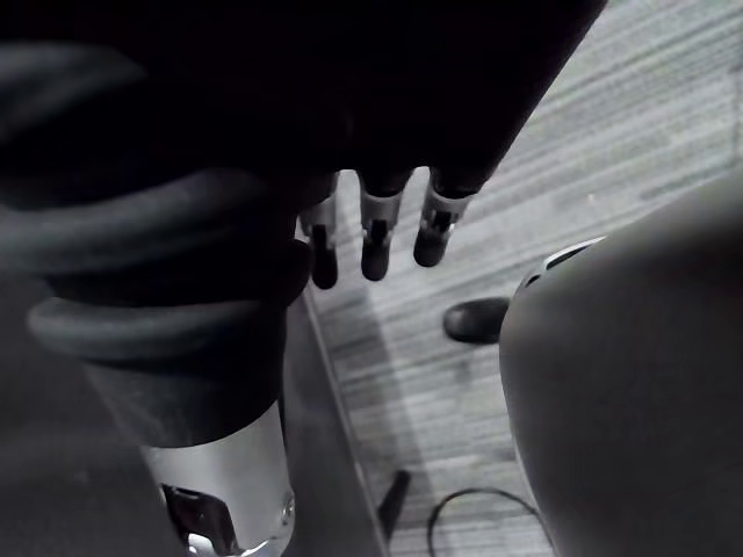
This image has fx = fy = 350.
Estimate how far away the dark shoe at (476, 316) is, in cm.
55.2
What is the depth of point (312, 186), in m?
0.06
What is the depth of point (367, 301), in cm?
62.0
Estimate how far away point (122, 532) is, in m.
0.18
